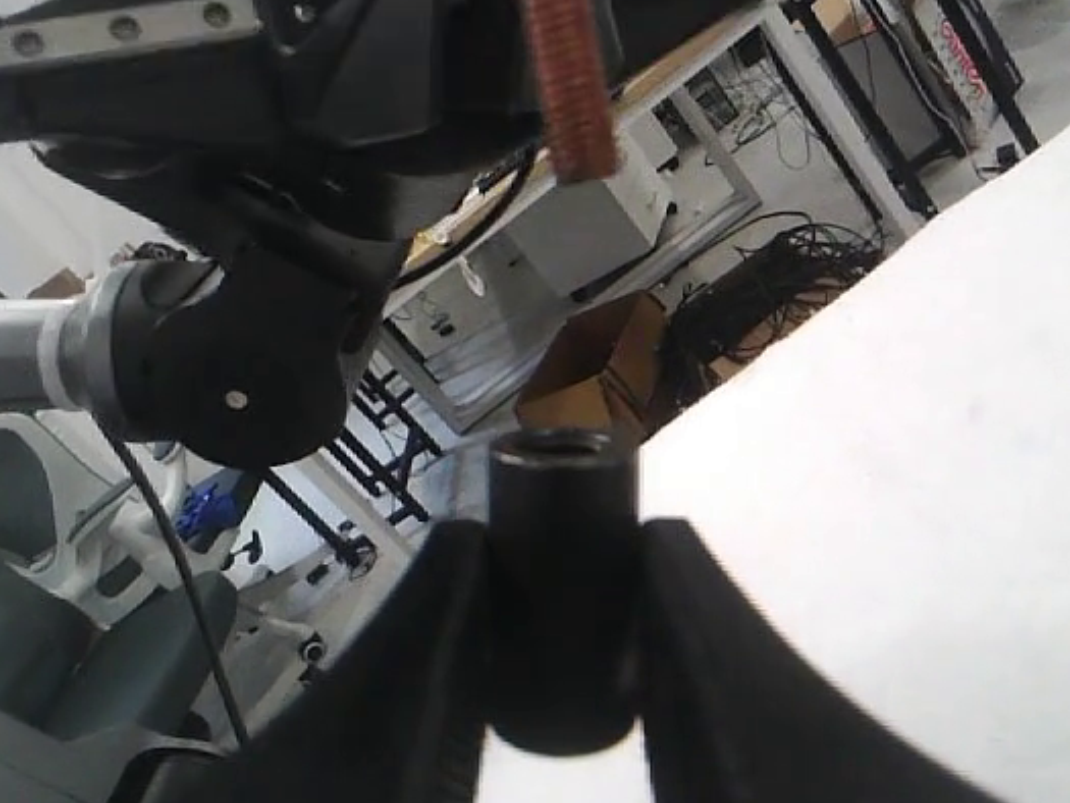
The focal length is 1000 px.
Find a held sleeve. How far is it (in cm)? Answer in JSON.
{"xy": [563, 604], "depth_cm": 10.5}
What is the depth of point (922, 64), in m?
2.325
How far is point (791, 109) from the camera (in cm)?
332.0
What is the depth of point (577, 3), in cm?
11.9
